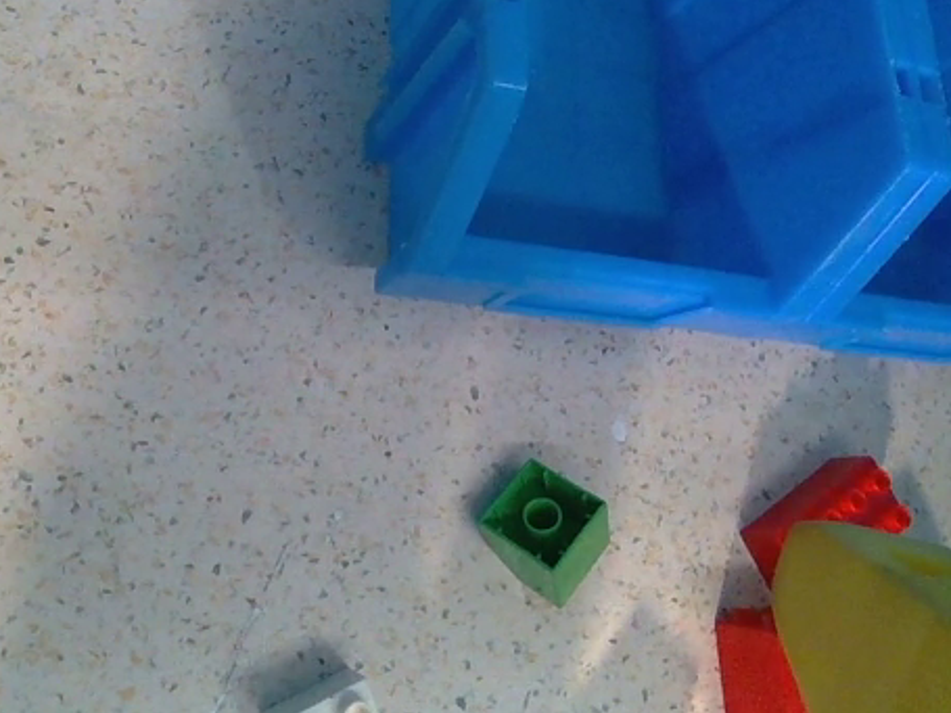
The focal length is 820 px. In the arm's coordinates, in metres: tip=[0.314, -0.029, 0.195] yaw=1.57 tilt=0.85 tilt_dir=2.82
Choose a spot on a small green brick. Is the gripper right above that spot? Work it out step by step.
Small green brick: at (546, 525)
Going straight down, the gripper lands at: (177, 542)
Offset right in the picture ~ 0.126 m
Offset up in the picture ~ 0.007 m
Picture right, in the arm's axes = (cos(yaw), sin(yaw)) = (cos(1.57), sin(1.57)) = (0.001, 1.000)
Picture up, in the arm's axes = (-sin(yaw), cos(yaw)) = (-1.000, 0.001)
Move = offset right * picture right + offset up * picture up = 0.126 * (0.001, 1.000) + 0.007 * (-1.000, 0.001) = (-0.007, 0.126) m
Goal = tip + move = (0.314, -0.029) + (-0.007, 0.126) = (0.307, 0.097) m
Length of the move = sqrt((-0.007)**2 + 0.126**2) = 0.126 m
Lined up (within 0.02 m)? 0.126 >= 0.02, so no
